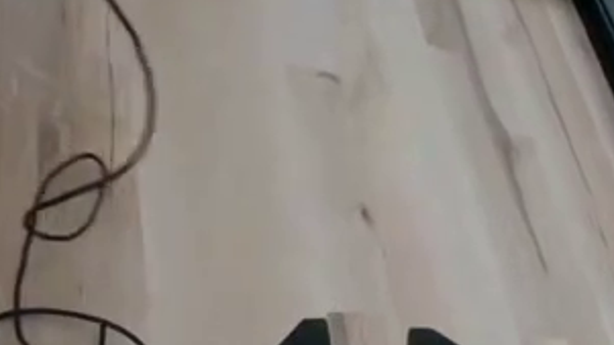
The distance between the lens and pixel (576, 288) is 432 mm.
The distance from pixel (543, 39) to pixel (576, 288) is 243 mm.
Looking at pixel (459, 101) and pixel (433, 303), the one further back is pixel (459, 101).
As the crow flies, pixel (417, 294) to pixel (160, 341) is 149 mm.
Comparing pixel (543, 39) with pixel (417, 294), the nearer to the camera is pixel (417, 294).
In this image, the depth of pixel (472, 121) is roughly 464 mm.
